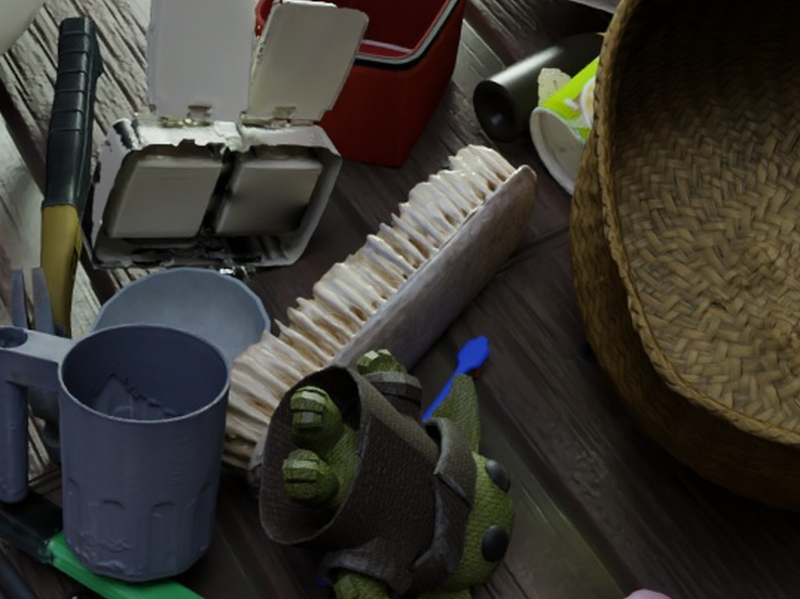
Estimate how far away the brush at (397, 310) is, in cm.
79.1
